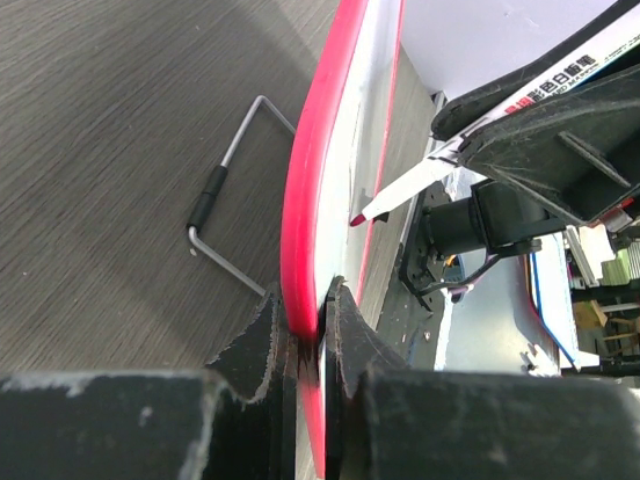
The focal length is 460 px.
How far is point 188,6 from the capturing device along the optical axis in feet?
1.08

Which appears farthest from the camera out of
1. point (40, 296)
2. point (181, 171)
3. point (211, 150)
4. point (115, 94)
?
point (211, 150)

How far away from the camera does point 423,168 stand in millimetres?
164

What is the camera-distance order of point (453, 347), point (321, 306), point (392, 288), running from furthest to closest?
point (453, 347)
point (392, 288)
point (321, 306)

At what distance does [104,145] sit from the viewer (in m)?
0.25

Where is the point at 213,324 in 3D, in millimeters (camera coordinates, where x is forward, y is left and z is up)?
(281, 65, -52)

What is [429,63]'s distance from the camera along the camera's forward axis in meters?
0.71

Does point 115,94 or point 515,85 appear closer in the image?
point 515,85

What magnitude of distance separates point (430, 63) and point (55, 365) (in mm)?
673

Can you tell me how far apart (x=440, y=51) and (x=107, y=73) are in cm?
56.3

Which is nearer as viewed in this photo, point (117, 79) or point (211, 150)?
point (117, 79)

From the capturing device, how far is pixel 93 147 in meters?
0.24

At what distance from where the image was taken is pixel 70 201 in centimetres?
22.9

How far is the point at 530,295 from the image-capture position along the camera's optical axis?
82.8 cm

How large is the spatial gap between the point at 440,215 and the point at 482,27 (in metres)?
0.32

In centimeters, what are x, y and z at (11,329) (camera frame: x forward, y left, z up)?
(19.6, 13.5, -3.9)

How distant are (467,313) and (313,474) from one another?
14.15 inches

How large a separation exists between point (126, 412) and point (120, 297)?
226 millimetres

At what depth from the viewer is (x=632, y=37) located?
0.487 feet

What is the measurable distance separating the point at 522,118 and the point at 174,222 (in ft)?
0.66

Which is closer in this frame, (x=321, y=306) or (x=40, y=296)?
(x=321, y=306)

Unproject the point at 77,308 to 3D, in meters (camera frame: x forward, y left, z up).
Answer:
(0.219, 0.118, -0.034)

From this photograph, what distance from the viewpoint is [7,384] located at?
0.109 feet
